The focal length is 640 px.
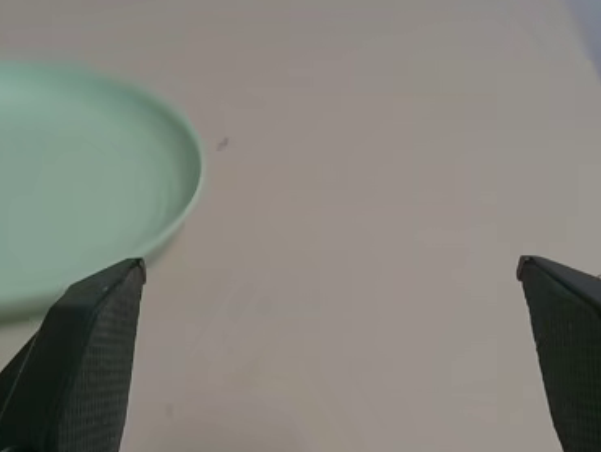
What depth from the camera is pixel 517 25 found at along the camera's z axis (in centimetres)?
54.4

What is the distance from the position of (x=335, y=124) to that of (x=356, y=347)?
17.0 cm

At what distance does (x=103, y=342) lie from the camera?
100 mm

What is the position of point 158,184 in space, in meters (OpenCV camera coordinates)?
(-0.070, -0.020, 0.316)

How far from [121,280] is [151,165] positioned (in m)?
0.226

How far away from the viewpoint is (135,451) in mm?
211

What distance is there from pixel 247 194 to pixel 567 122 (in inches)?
9.29

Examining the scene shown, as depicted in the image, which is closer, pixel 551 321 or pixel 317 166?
pixel 551 321

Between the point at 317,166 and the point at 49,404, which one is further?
the point at 317,166

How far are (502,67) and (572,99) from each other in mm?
56

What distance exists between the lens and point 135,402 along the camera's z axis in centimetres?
22.5

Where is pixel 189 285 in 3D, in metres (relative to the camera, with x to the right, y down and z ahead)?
(-0.048, 0.025, 0.272)

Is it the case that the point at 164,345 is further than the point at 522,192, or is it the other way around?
the point at 522,192

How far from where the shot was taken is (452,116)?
42.0cm

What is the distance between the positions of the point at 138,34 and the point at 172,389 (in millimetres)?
290

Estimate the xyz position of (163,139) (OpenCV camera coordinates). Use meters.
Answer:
(-0.073, -0.046, 0.342)

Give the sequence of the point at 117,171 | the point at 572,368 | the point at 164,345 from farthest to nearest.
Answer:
the point at 117,171
the point at 164,345
the point at 572,368

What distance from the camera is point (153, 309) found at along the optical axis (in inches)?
10.22

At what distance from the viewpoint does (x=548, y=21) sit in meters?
0.560

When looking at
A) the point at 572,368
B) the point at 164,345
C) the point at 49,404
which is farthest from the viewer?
the point at 164,345

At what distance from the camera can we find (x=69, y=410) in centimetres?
8.3

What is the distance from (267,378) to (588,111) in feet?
1.061

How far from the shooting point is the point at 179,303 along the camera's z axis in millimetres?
264
